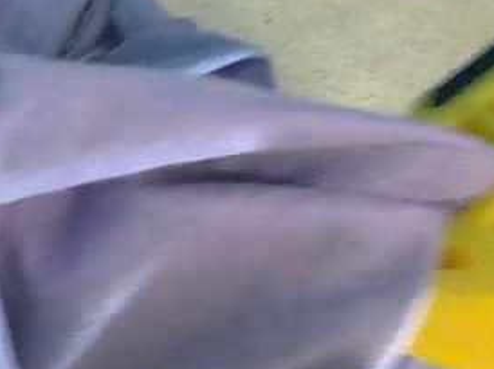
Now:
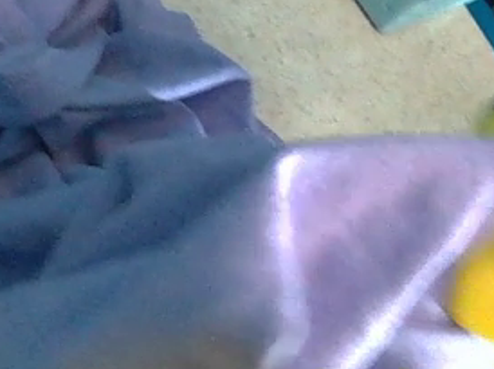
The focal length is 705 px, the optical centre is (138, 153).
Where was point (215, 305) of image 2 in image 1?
moved
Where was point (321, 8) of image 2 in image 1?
out of view
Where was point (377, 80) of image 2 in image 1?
[415, 41]
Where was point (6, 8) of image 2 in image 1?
out of view
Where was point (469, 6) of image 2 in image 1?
out of view
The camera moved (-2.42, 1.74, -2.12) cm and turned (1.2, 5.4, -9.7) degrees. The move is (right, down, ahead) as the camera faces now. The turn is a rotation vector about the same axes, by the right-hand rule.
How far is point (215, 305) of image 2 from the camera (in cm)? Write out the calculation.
Same point in image 1: it moved, so can't triangulate
Depth ≈ 10.8 cm
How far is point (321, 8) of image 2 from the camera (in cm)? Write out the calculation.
Same point in image 1: out of view, so can't triangulate
Depth ≈ 54.1 cm
